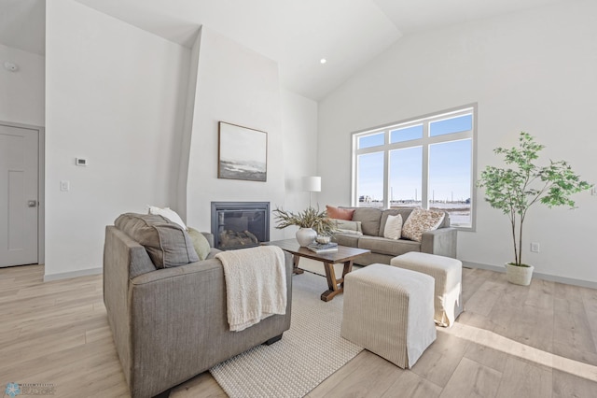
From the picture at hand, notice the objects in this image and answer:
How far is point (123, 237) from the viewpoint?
4.63 feet

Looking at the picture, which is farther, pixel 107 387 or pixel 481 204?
pixel 481 204

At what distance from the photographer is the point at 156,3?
3.06 m

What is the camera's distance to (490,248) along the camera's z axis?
347 cm

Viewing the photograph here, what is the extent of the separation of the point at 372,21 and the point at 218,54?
2.48m

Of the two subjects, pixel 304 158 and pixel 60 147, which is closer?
pixel 60 147

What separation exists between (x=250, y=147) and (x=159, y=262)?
10.2ft

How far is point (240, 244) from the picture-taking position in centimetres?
409

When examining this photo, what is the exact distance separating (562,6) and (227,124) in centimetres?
447

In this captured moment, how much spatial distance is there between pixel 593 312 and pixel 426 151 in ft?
9.01

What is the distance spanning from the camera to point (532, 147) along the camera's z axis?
288 cm

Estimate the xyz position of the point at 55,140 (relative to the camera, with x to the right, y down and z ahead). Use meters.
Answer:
(-2.76, -0.66, 2.84)

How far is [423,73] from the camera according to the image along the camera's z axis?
4148 mm

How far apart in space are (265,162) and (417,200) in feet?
8.98

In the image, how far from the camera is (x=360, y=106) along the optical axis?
198 inches

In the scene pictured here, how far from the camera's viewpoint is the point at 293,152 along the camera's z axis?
5371mm

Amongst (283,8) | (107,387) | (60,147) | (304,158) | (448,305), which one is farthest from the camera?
(304,158)

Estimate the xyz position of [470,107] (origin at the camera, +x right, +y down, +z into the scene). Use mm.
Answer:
(2538, -1341, 3693)

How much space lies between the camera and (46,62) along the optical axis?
2.74 metres

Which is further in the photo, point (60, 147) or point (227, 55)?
point (227, 55)

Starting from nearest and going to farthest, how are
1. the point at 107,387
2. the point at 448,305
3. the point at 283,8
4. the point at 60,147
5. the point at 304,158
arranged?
the point at 107,387
the point at 448,305
the point at 60,147
the point at 283,8
the point at 304,158

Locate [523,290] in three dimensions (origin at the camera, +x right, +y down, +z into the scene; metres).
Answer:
(2.43, 0.98, 2.70)

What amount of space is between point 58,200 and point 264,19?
3523mm
